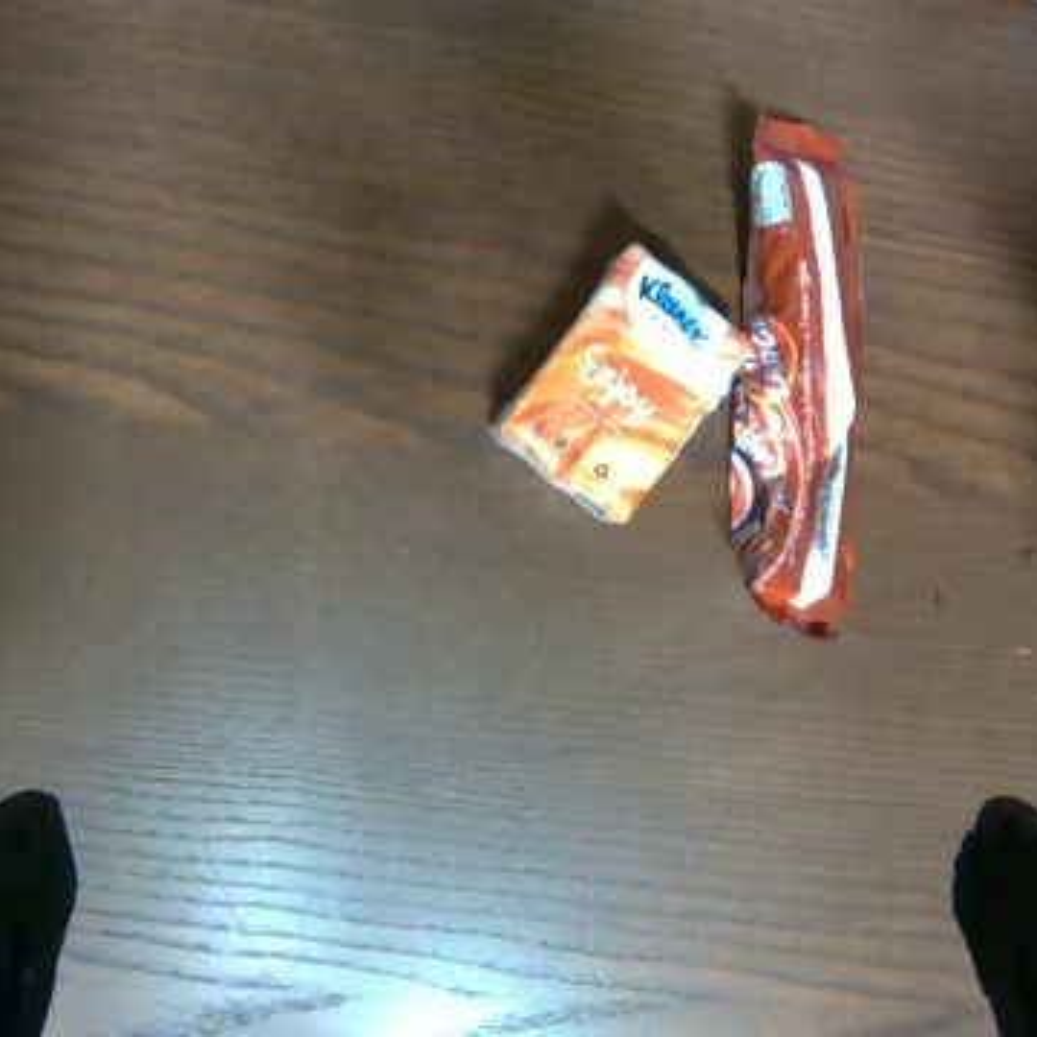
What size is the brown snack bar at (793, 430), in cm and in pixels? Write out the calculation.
Actual size ≈ 16.7 cm
Edge pixels: (786, 620), (806, 124)
Size in the image = √((806 - 786)² + (620 - 124)²) = 496 px
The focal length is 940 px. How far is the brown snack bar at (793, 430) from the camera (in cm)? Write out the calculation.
Depth = focal length × actual size / size in the image = 940 × 16.7 / 496 = 31.6 cm
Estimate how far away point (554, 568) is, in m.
0.32
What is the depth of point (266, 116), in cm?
30.6
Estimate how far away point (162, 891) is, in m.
0.30
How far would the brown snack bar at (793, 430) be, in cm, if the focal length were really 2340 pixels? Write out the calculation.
Depth = focal length × actual size / size in the image = 2340 × 16.7 / 496 = 78.8 cm
